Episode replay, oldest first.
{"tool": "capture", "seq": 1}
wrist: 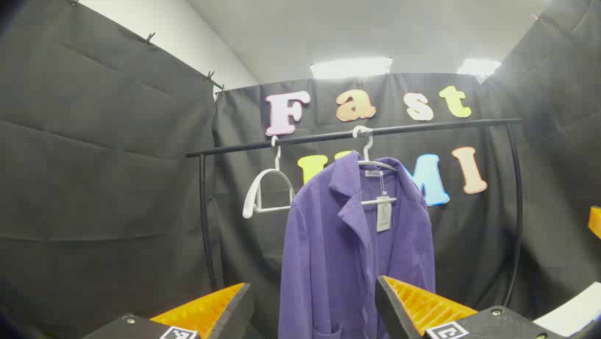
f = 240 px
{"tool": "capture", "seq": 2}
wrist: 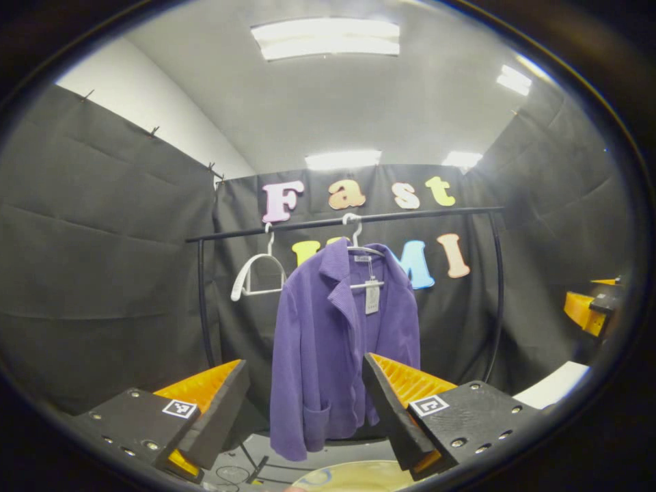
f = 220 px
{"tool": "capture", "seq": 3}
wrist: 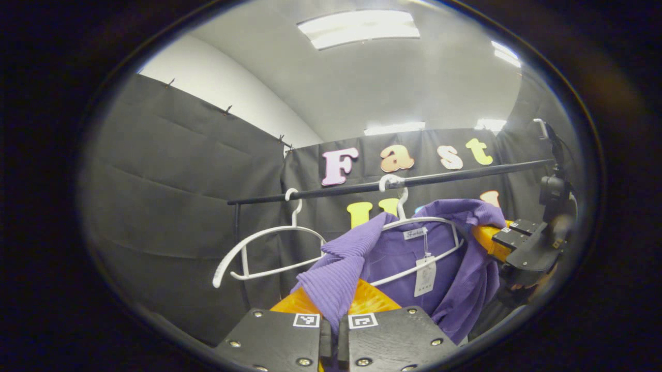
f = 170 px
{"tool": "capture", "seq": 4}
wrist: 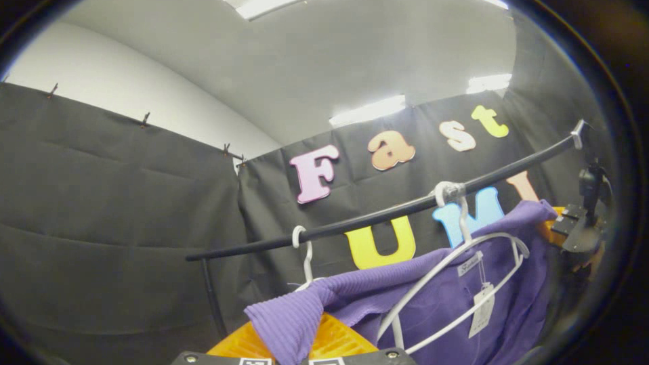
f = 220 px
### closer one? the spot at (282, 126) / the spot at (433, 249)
the spot at (433, 249)

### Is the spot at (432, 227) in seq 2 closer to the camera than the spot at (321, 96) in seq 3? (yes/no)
yes

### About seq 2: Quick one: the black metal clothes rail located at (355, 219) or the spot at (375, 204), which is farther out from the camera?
the spot at (375, 204)

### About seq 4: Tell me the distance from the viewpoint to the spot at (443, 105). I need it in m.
1.2 m

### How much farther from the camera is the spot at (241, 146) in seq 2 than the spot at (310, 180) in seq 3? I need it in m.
1.3 m

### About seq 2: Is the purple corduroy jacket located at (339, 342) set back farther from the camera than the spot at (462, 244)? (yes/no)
no

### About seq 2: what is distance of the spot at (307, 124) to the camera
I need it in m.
2.3 m

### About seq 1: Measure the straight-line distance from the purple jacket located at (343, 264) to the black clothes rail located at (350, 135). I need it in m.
0.3 m

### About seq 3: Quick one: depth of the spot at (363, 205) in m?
1.0 m

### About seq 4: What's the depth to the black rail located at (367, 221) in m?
0.3 m

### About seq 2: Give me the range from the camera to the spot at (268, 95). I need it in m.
1.7 m

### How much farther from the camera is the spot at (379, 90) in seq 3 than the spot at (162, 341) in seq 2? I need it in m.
1.1 m

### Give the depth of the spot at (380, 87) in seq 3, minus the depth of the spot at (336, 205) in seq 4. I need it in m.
0.7 m

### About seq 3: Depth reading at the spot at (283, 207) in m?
1.2 m

